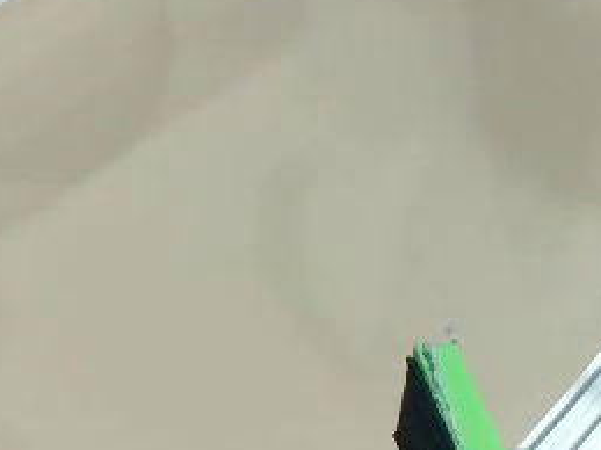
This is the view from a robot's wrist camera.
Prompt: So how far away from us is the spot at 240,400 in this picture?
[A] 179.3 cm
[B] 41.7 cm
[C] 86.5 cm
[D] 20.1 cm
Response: B

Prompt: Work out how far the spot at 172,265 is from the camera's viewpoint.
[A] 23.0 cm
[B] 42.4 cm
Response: B

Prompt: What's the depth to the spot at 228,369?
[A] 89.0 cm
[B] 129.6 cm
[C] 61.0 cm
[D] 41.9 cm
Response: D

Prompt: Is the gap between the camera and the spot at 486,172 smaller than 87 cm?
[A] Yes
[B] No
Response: A

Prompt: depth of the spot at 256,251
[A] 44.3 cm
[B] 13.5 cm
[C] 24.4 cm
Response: A

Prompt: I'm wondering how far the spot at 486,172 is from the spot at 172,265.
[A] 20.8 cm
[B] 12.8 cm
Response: A

